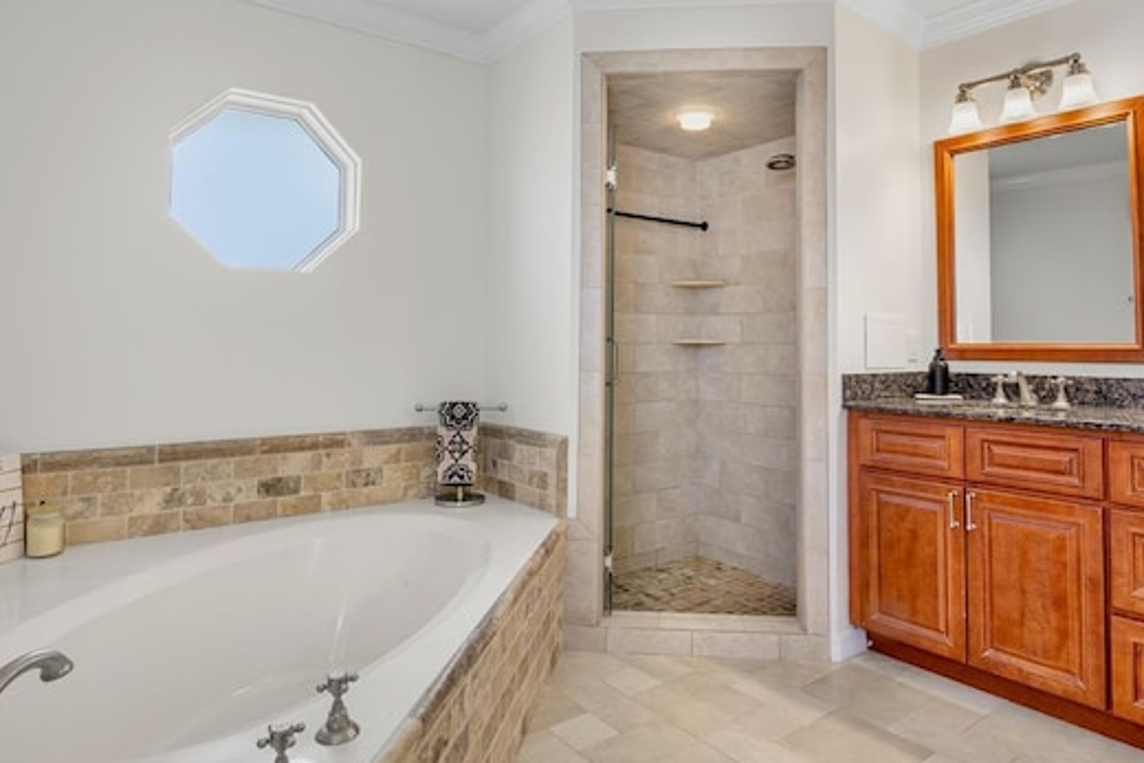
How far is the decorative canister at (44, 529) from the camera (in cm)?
198.2
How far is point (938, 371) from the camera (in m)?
2.697
